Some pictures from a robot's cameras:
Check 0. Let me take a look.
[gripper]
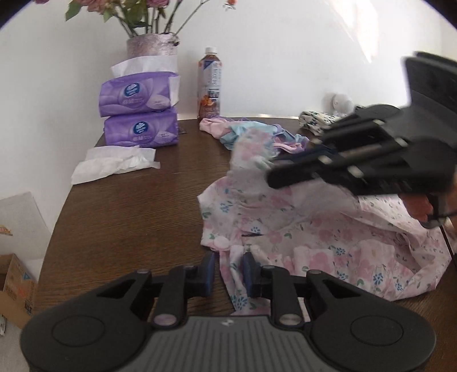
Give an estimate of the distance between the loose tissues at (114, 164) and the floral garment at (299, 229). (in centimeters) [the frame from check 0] Approx. 27.8 cm
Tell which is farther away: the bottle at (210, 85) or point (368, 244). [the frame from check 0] The bottle at (210, 85)
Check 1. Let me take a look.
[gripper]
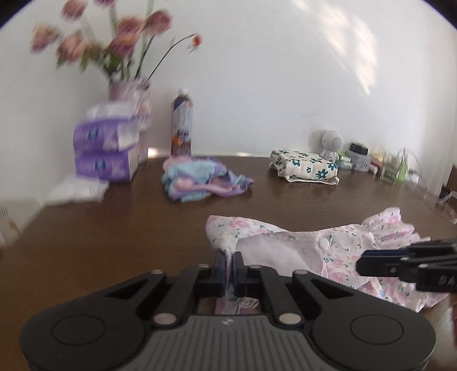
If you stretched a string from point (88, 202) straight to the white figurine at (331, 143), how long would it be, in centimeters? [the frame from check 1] Approx. 75.1 cm
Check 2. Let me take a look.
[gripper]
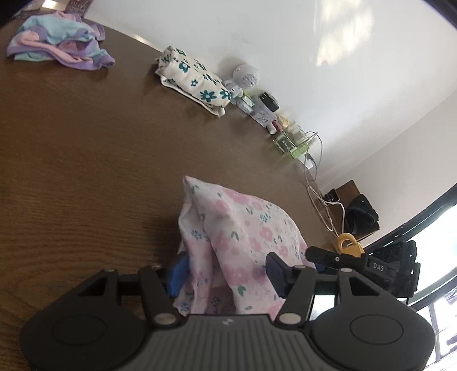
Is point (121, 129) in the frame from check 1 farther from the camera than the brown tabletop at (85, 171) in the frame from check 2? Yes
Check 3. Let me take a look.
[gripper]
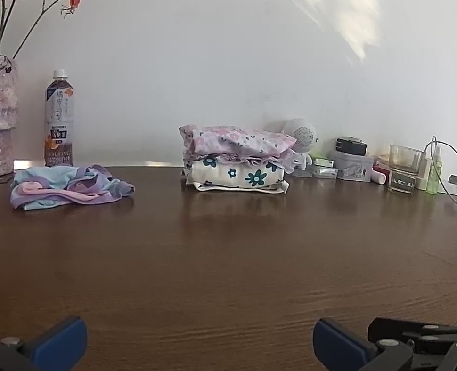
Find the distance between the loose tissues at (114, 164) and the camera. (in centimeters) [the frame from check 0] Approx. 29.1 cm
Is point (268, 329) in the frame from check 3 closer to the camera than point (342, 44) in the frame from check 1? Yes
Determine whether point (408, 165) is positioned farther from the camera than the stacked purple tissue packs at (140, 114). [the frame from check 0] No
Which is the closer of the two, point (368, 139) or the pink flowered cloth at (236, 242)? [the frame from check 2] The pink flowered cloth at (236, 242)
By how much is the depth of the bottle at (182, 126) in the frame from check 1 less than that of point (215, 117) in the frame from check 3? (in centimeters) 23.1 cm
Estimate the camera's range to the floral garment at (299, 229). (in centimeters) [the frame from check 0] Approx. 19.6 cm
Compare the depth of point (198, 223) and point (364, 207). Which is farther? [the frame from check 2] Point (364, 207)
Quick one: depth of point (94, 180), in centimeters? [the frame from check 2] Approx. 15.0 cm
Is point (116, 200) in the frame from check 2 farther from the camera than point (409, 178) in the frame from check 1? No
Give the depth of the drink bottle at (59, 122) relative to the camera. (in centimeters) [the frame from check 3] Approx. 63.7 cm
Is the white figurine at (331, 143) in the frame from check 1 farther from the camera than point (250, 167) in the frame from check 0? Yes
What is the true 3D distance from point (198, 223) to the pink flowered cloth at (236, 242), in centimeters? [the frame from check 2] Approx. 3.0 cm
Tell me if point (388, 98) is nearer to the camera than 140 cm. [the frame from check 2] Yes
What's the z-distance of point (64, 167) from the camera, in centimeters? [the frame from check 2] Approx. 13.1 cm
